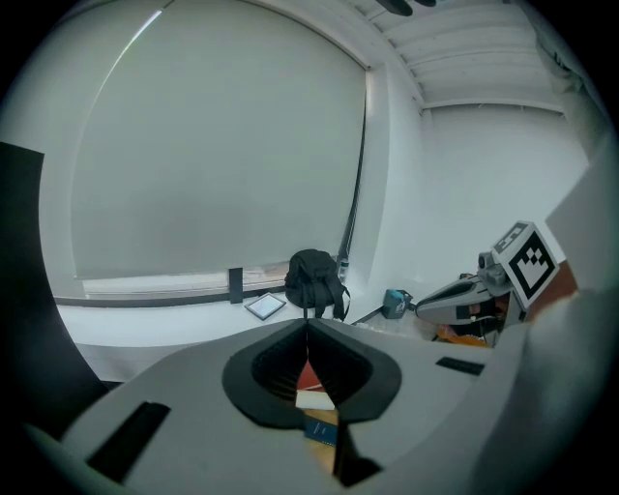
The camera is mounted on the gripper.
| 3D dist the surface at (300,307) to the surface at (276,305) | 145 mm |
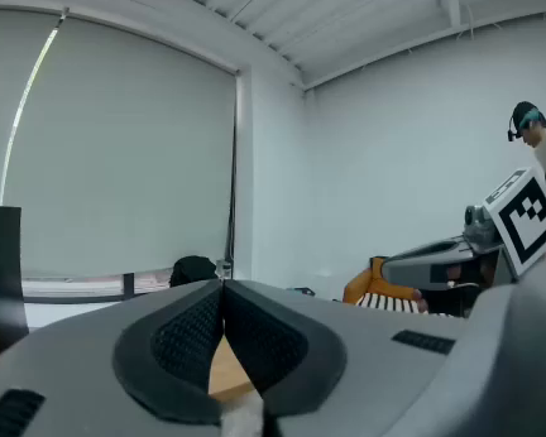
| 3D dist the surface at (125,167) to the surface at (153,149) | 243 mm |
